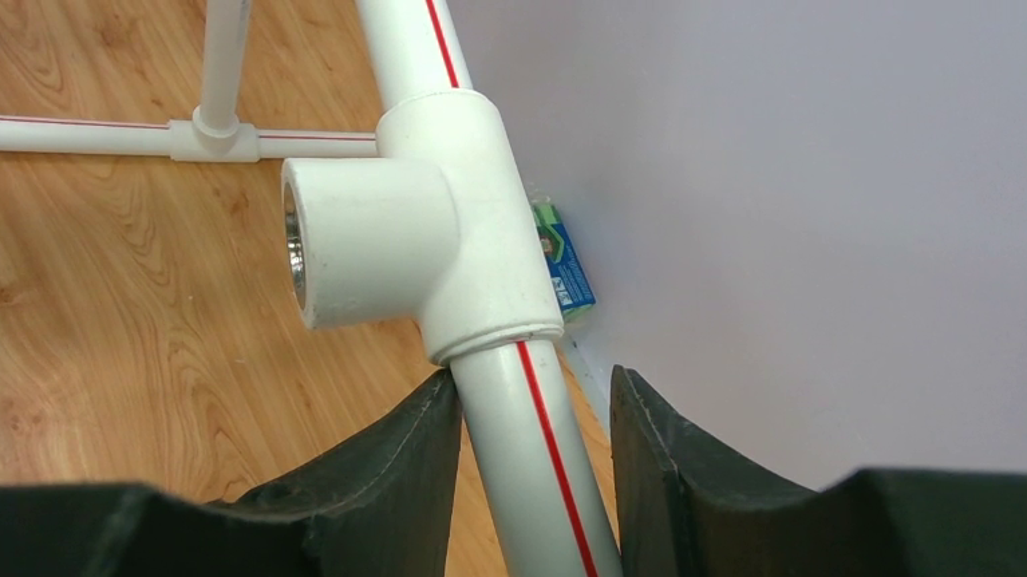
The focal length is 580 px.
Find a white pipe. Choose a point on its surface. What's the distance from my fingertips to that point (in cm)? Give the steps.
Where the fingertips would meet: at (510, 387), depth ≈ 14.9 cm
White pipe: at (407, 26), depth ≈ 14.5 cm
Ahead = object depth - fingertip depth = 14.5 - 14.9 = -0.4 cm
Right of the fingertips ≈ -2.6 cm
Down from the fingertips ≈ -9.2 cm
Distance = sqrt(ahead^2 + right^2 + down^2) = sqrt((-0.4)^2 + (-2.6)^2 + (-9.2)^2) = 9.6 cm
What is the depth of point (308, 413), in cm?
47.5
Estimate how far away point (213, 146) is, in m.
0.48
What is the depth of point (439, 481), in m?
0.12
